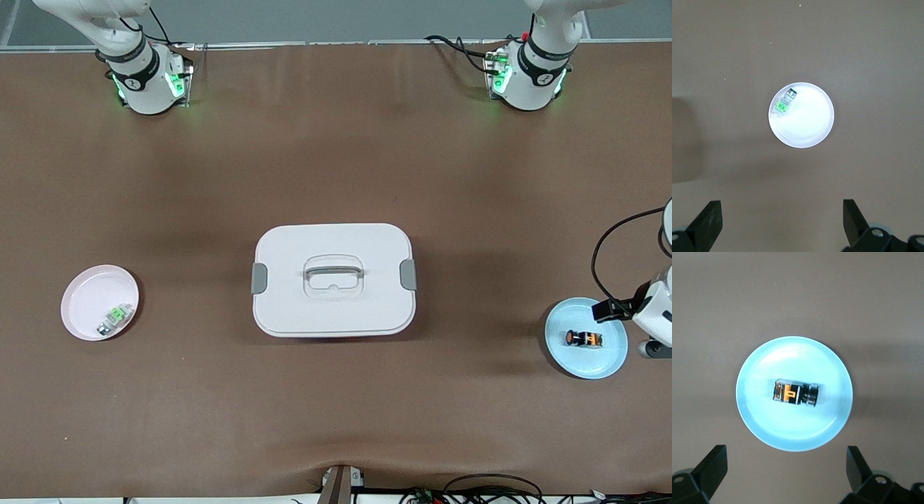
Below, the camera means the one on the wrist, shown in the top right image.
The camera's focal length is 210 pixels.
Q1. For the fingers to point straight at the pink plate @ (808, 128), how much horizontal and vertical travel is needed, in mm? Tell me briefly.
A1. Move 50 millimetres right and 10 millimetres up.

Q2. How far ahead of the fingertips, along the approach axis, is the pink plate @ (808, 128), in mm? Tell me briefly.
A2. Approx. 436 millimetres.

